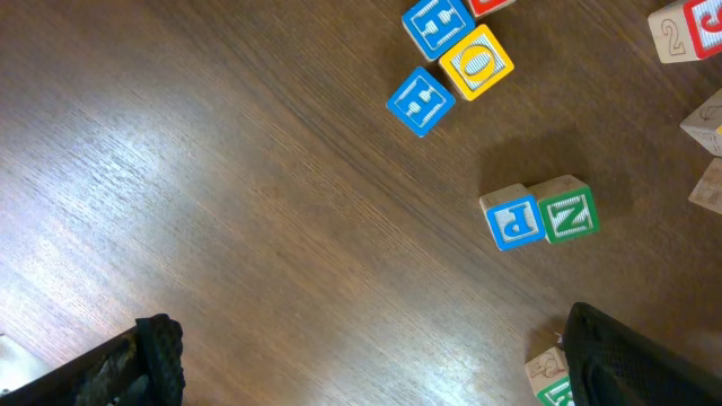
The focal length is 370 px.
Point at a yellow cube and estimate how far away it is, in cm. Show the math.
Position in the image: (477, 63)
Endpoints: (452, 80), (500, 45)
Span in pixels = √((500 - 452)² + (80 - 45)²) = 59 px
Physical span ≈ 3.1 cm
Depth = focal length × physical span / span in pixels = 370 × 3.1 / 59 = 19.4 cm
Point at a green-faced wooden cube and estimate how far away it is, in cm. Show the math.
Position in the image: (562, 195)
Endpoints: (556, 178), (575, 237)
Span in pixels = √((575 - 556)² + (237 - 178)²) = 62 px
Physical span ≈ 4.0 cm
Depth = focal length × physical span / span in pixels = 370 × 4.0 / 62 = 23.9 cm
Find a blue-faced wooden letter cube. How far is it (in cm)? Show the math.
Position in the image: (420, 103)
Endpoints: (403, 122), (438, 82)
Span in pixels = √((438 - 403)² + (122 - 82)²) = 53 px
Physical span ≈ 3.0 cm
Depth = focal length × physical span / span in pixels = 370 × 3.0 / 53 = 20.9 cm
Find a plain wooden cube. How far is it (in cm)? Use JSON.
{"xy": [701, 124], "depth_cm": 20.8}
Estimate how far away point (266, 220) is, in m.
0.290
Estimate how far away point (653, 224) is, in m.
0.243
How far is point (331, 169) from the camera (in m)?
0.269
